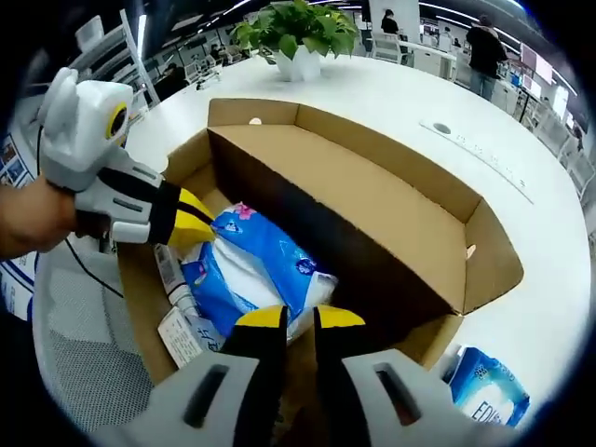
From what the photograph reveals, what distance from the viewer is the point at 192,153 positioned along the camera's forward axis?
0.207m

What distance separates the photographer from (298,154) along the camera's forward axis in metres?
0.176

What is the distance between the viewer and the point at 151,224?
11.5 centimetres

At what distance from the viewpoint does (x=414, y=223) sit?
12.2 cm

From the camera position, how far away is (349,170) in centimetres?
17.3

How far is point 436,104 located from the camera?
34.7 cm

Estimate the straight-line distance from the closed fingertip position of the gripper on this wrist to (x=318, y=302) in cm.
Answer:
0.4

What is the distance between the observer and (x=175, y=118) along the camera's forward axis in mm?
565

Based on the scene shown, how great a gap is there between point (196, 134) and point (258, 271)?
7.20 inches

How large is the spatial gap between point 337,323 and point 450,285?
0.064 m

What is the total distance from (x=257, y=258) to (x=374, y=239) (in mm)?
90

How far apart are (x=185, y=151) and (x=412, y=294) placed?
0.259 m

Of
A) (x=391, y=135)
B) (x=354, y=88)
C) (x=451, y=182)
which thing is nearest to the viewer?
(x=451, y=182)

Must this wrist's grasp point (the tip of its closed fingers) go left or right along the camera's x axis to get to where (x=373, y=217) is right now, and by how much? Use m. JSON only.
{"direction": "right", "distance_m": 0.034}

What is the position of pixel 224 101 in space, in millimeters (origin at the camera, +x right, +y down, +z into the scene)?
(-94, -151, 203)

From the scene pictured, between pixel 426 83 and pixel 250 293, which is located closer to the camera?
pixel 250 293

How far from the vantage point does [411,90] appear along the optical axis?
0.401 m

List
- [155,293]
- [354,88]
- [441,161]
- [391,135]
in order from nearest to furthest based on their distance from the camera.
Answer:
[155,293]
[441,161]
[391,135]
[354,88]

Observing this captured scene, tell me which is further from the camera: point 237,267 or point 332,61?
point 332,61

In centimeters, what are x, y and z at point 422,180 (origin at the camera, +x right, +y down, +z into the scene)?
(14.2, -4.6, 19.0)

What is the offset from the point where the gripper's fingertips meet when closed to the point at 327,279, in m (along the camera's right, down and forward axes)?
(0.009, -0.012, 0.008)

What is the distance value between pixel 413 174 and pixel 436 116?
0.271 meters

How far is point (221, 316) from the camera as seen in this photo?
0.133 meters

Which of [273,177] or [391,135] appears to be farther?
[391,135]

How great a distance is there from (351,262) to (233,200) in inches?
7.01

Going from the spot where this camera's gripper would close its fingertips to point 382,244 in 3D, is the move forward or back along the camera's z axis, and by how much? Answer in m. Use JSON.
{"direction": "back", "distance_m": 0.036}

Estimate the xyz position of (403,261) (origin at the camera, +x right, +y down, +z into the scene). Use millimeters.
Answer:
(51, 20, 85)
